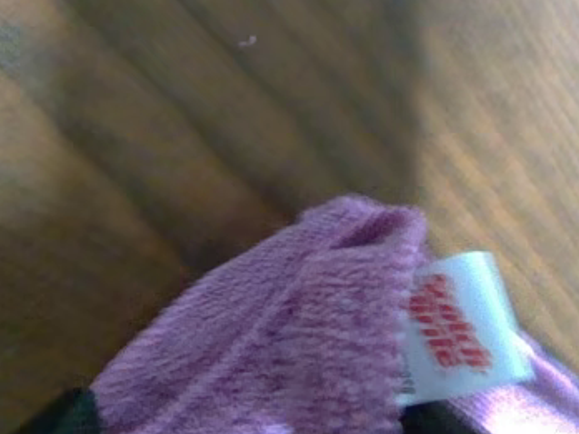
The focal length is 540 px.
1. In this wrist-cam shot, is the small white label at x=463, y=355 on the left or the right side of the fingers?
Right
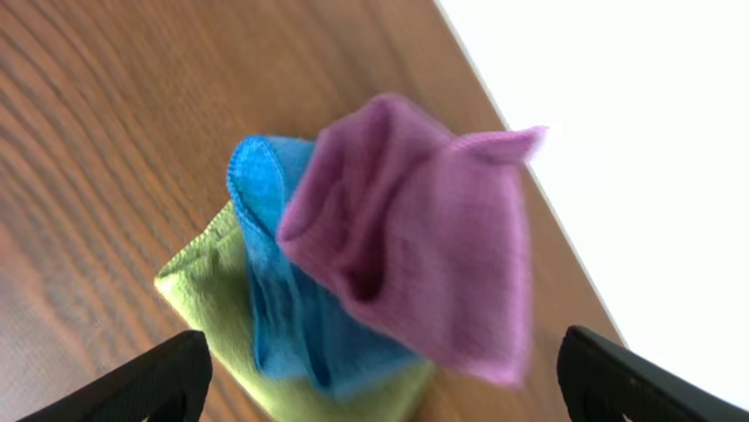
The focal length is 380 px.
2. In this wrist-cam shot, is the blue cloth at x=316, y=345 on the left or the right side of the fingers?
Left
